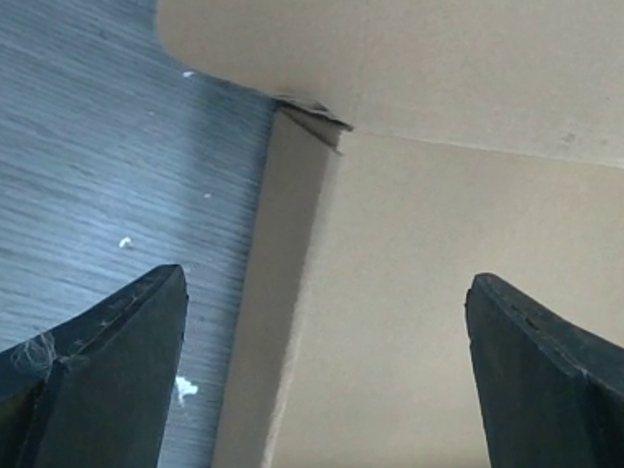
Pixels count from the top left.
depth check: the spot at pixel (265, 107) beyond the spot at pixel (598, 390)?
=> Yep
depth check: the spot at pixel (46, 169) beyond the spot at pixel (411, 78)?
=> Yep
distance from camera to the spot at pixel (148, 69)? A rough figure will do.
=> Approximately 22 cm
Find the distance between the spot at pixel (238, 189) and the camera. A rough figure will do.
=> Approximately 24 cm
Distance of the spot at pixel (35, 201) from the lens? A rough figure will do.
=> Approximately 22 cm
Give an estimate of the distance between the spot at pixel (35, 201) and the spot at pixel (598, 390). A rough figure will do.
=> Approximately 20 cm
Let me check the distance from the spot at pixel (148, 69) to the spot at pixel (411, 78). A rough figure will do.
=> Approximately 9 cm
